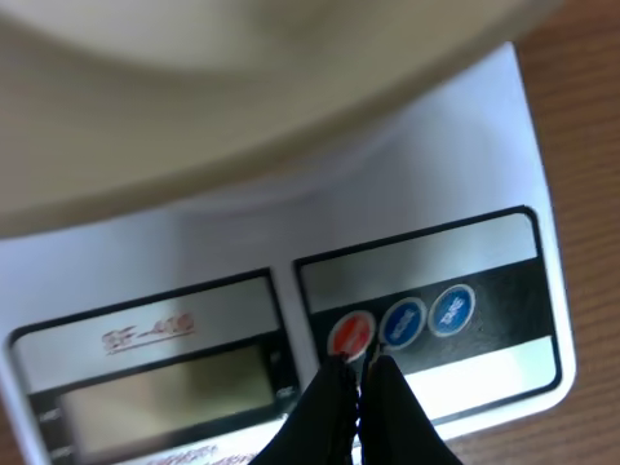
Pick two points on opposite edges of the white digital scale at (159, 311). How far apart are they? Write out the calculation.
Actual size ≈ 15.2 cm
Opposite edges: (10, 419), (551, 217)
Size in the image = sqrt((551 - 10)^2 + (419 - 217)^2) = 577 px
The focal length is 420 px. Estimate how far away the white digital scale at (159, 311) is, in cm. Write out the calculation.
Depth = focal length * actual size / size in the image = 420 * 15.2 / 577 = 11.1 cm
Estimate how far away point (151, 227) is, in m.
0.105
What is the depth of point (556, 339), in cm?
12.1
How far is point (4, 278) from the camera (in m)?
0.102
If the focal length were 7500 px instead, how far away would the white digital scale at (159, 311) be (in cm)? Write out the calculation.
Depth = focal length * actual size / size in the image = 7500 * 15.2 / 577 = 197.6 cm
